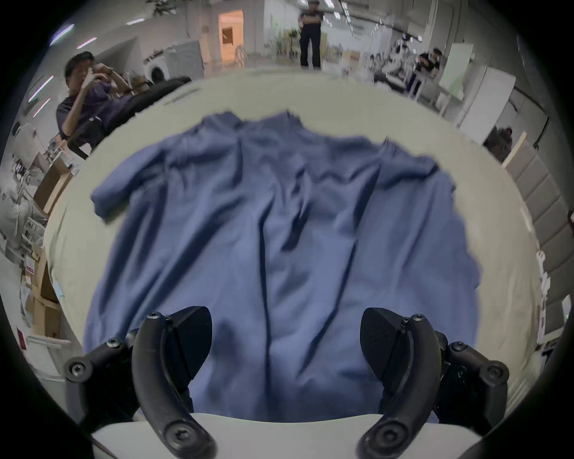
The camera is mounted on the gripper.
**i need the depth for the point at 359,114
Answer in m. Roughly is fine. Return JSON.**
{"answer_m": 0.27}

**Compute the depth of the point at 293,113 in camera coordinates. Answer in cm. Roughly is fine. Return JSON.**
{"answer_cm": 25}

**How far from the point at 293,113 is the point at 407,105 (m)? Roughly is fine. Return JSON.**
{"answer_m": 0.47}

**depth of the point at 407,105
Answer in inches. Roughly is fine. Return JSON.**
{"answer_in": 15}

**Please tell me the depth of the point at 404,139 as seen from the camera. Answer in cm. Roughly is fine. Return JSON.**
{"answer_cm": 24}

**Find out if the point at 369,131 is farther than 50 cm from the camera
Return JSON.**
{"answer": false}

